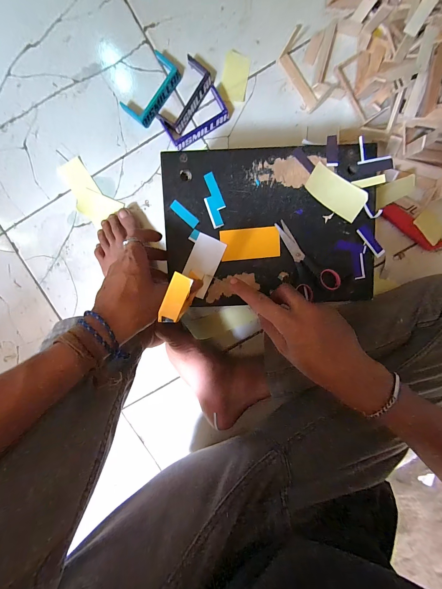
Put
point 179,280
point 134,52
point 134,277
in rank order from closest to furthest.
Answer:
point 179,280, point 134,277, point 134,52

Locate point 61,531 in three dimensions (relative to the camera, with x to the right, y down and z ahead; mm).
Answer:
(-121, 180, 192)

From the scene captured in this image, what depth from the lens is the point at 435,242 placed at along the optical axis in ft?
1.50

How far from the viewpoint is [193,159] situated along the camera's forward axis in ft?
1.05

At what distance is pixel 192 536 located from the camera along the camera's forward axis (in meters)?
0.27

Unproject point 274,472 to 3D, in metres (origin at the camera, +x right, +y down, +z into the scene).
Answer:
(0.073, 0.243, 0.345)

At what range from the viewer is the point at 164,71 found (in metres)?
0.43

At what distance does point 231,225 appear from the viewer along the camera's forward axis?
33.2 centimetres

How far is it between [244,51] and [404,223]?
1.323 feet

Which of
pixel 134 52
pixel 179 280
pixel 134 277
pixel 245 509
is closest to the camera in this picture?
pixel 179 280

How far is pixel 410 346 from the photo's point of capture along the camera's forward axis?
1.229 feet

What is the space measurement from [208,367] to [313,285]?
0.718 feet

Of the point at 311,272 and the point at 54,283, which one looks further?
the point at 54,283

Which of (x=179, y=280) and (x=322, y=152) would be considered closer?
(x=179, y=280)

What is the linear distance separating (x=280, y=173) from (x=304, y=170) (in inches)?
1.22

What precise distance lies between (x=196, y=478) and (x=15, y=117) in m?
0.65

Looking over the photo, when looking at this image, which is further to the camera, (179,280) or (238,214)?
(238,214)

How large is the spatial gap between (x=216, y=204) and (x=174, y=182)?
61 mm

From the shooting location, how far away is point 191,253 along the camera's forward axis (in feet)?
1.10

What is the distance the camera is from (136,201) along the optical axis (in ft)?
1.50

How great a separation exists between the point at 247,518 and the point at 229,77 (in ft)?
2.10

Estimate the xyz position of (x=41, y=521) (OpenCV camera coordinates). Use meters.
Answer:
(-0.133, 0.168, 0.188)

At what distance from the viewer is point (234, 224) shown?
33.2 centimetres
